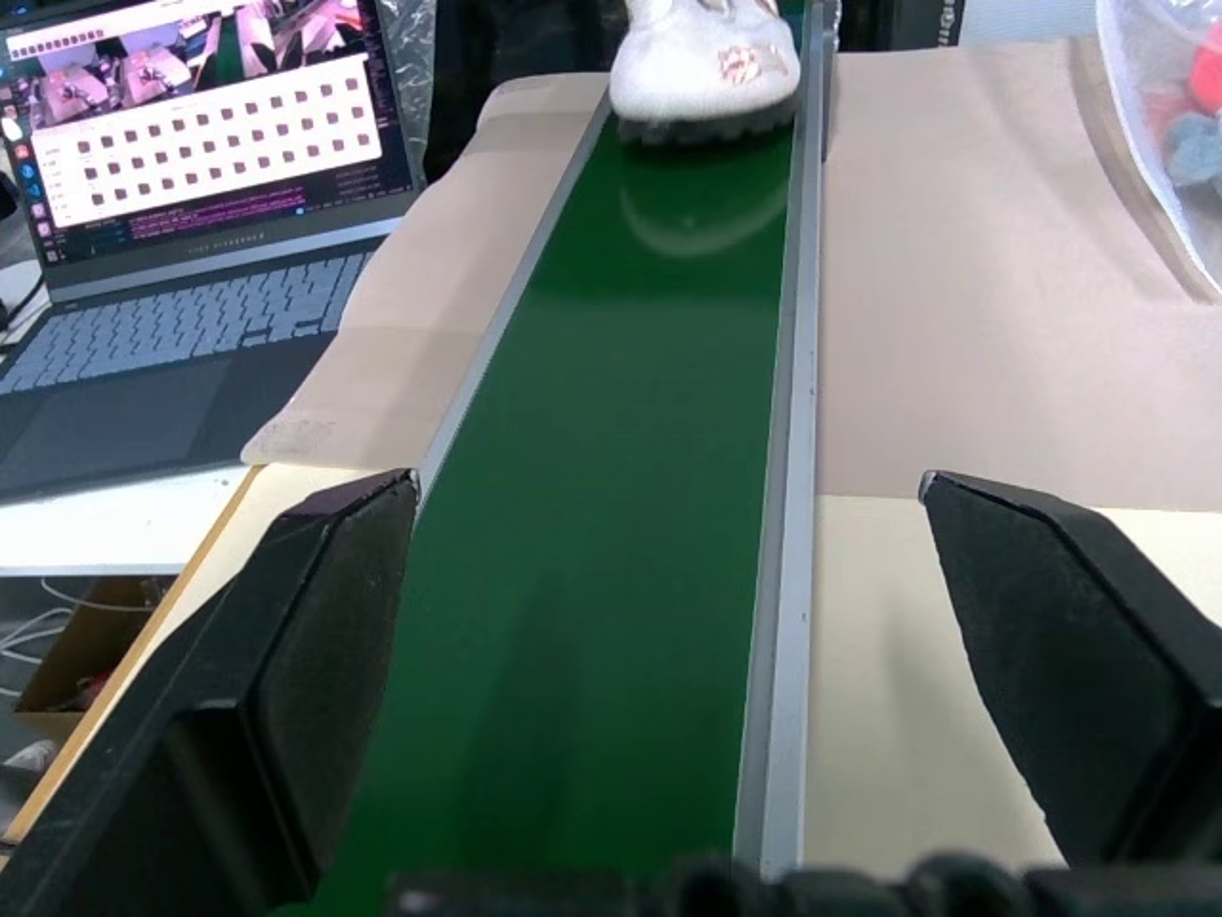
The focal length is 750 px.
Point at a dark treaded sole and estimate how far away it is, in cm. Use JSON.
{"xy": [757, 123], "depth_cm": 27.7}
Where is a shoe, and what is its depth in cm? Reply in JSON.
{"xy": [707, 67], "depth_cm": 27.1}
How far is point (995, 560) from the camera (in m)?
0.09
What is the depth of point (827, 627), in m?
0.20
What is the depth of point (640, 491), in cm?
15.9
